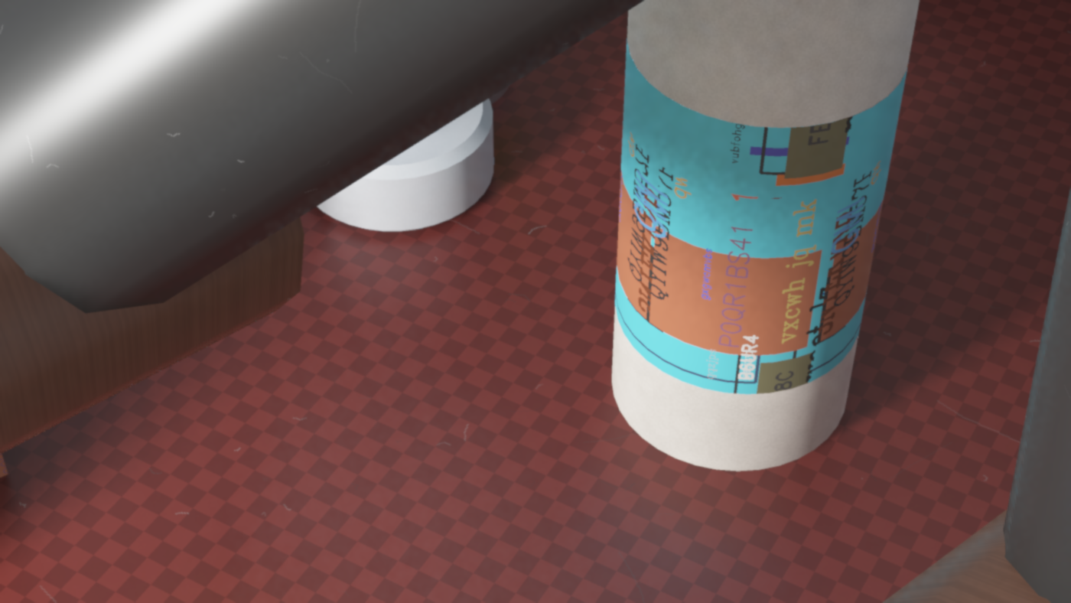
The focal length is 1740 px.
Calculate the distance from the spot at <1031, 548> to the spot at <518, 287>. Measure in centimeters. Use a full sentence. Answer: From the spot at <1031, 548> to the spot at <518, 287> it is 35.8 centimetres.
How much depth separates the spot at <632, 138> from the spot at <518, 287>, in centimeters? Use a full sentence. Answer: The depth offset of the spot at <518, 287> relative to the spot at <632, 138> is 13.5 centimetres.
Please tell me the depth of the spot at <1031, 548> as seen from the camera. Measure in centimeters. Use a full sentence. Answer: From the lens, the spot at <1031, 548> is about 35.4 centimetres away.
